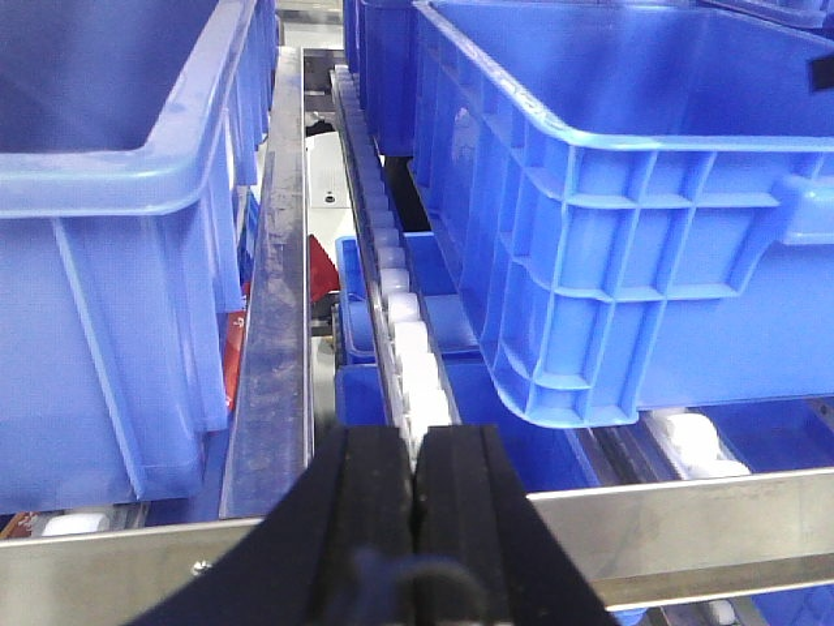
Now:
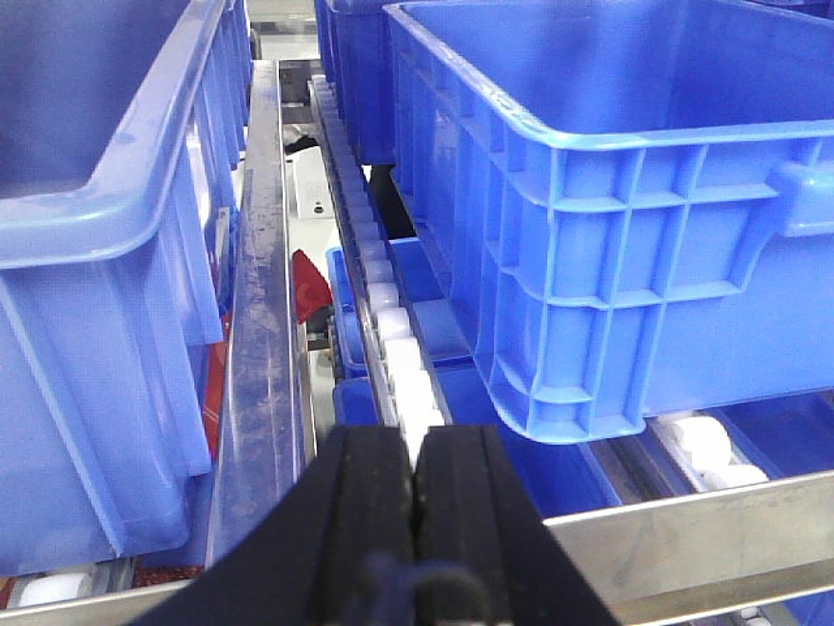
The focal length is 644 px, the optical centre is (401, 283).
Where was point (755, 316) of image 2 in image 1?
[750, 320]
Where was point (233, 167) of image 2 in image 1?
[256, 148]
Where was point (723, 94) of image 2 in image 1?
[738, 110]
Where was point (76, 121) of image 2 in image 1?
[108, 93]
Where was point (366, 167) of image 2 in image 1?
[384, 157]
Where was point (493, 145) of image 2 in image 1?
[513, 140]
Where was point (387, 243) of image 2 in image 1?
[401, 232]
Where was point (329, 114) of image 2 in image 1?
[349, 103]
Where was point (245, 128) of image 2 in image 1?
[268, 112]
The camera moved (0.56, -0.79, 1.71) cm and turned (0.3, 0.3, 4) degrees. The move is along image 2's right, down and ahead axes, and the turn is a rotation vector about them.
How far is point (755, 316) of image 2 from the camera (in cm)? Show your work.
Same point in image 1: (750, 320)
Lens distortion: small
With the camera's turn undone = (750, 320) rotated by (-0.3, -0.3, -4) degrees = (748, 299)
Shift in y = 299 − 316 = -17 px
Pixels from centre = 299 − 283 = 16 px
Depth = (focal length × move down − pixels from centre × move ahead) / shift = (644 × (-0.79) − 16 × 1.71) / (-17) = (-508.76 − 27.36) / (-17) = -536.12 / (-17) = 31.5 cm
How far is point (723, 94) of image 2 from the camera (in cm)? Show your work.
Same point in image 1: (738, 110)
Lens distortion: small
With the camera's turn undone = (738, 110) rotated by (-0.3, -0.3, -4) degrees = (721, 91)
Shift in y = 91 − 94 = -3 px, too small to triangulate
Depth ≈ 58.6 cm
